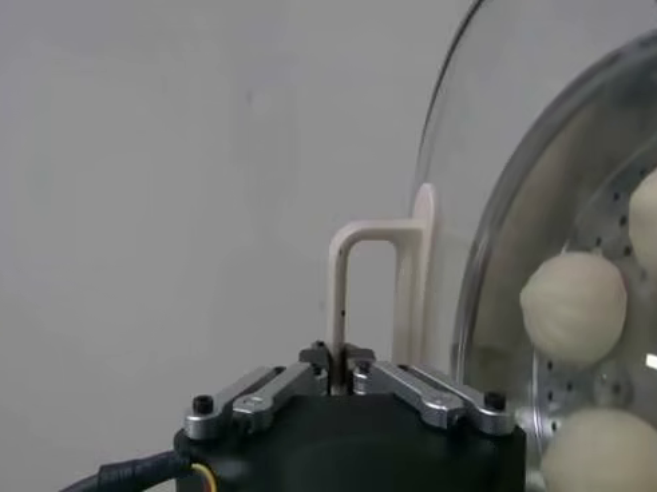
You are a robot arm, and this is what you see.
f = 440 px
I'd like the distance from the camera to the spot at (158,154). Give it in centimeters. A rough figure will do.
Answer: Approximately 53 cm.
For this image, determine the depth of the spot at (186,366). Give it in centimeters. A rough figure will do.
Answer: Approximately 54 cm.
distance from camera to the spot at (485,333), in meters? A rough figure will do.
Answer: Approximately 0.37 m.
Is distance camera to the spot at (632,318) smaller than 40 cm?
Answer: Yes.
